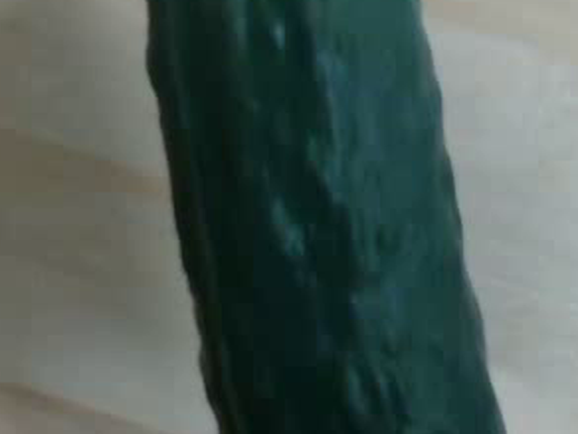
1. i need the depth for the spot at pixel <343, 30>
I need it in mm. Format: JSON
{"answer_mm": 145}
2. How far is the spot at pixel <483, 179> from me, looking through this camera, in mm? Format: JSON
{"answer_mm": 243}
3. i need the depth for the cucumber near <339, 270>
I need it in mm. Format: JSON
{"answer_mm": 143}
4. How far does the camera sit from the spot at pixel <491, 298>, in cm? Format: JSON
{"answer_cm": 24.2}
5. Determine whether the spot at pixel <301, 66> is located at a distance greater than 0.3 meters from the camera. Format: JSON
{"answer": false}
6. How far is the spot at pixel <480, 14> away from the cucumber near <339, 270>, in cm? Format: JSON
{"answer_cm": 11.7}
